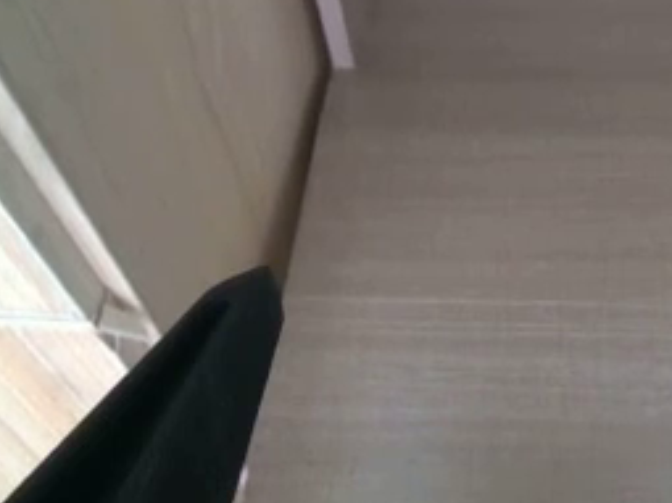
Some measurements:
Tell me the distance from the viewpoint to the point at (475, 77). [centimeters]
That's 60.9 cm.
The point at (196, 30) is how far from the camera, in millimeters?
451 mm or so.
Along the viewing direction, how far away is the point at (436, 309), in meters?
Roughly 0.494 m.
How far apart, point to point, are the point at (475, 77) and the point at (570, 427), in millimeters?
Just about 274 mm.
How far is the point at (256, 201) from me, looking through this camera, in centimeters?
53.0 cm, roughly.
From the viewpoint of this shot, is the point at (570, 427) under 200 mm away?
no
